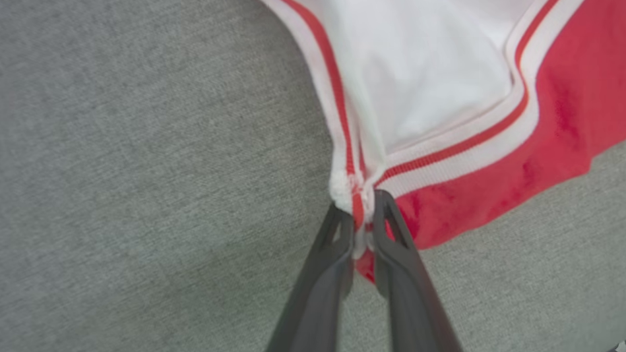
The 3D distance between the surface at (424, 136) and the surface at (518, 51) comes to 5.0 centimeters.
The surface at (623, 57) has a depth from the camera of 11.7 centimeters.
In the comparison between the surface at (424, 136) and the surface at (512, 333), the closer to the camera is the surface at (424, 136).
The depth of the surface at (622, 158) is 12.7 centimeters.
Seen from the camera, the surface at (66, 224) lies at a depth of 12.0 centimeters.
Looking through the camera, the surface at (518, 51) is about 11.3 centimeters away.
